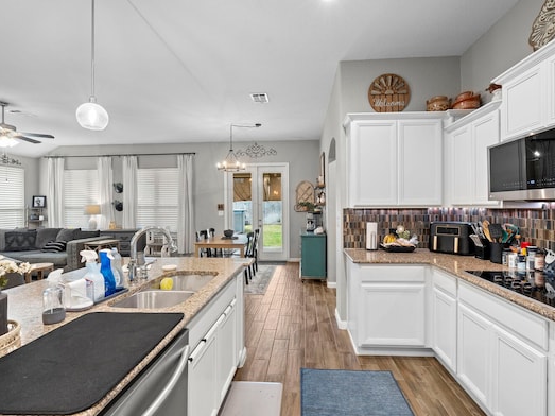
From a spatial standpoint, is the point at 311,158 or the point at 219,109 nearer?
the point at 219,109

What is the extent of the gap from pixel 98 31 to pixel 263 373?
332cm

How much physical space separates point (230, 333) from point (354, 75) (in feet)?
9.39

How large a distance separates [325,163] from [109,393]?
16.8 feet

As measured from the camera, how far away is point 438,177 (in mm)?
3044

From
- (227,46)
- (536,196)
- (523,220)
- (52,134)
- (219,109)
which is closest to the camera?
(536,196)

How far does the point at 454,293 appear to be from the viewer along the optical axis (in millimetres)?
2256

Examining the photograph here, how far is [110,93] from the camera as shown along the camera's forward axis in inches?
174

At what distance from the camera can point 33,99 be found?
462 centimetres

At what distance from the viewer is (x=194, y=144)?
7821 millimetres

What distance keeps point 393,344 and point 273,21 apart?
3.00 meters

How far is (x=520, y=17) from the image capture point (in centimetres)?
238

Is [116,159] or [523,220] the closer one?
[523,220]

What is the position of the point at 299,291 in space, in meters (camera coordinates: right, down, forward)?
(0.36, 1.32, 4.97)

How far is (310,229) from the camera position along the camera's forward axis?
5.88 m

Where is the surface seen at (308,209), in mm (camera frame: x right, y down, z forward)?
(676, 30, 6733)

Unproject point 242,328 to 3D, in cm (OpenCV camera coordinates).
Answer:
(-29, 101, 264)

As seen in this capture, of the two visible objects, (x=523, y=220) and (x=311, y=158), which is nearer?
(x=523, y=220)

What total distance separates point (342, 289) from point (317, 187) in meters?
3.45

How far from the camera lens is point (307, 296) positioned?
15.4 ft

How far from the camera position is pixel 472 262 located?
2.48 m

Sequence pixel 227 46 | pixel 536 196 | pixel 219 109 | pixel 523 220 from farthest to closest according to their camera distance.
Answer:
pixel 219 109
pixel 227 46
pixel 523 220
pixel 536 196

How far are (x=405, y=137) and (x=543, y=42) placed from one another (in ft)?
3.92
